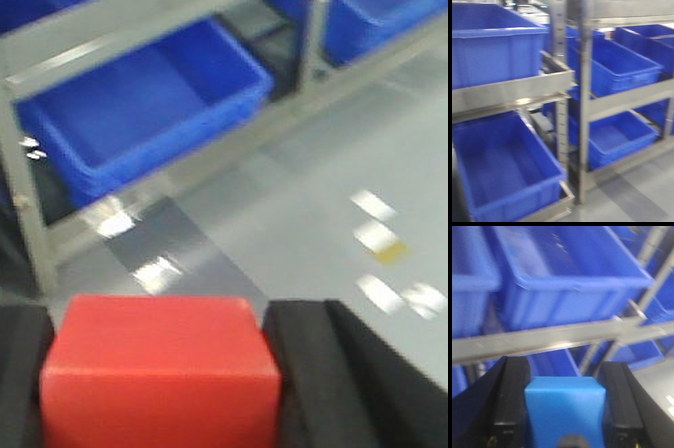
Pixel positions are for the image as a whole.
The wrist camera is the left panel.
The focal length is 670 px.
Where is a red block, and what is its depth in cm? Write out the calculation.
Position in the image: (160, 408)
Endpoints: (41, 404), (279, 404)
Size in the image = 279 - 41 = 238 px
Real size ≈ 3.5 cm
Distance from the camera = focal length × real size / size in the image = 670 × 3.5 / 238 = 9.9 cm
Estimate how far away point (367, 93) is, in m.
1.580
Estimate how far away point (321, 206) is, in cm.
135.7
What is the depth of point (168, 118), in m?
1.338
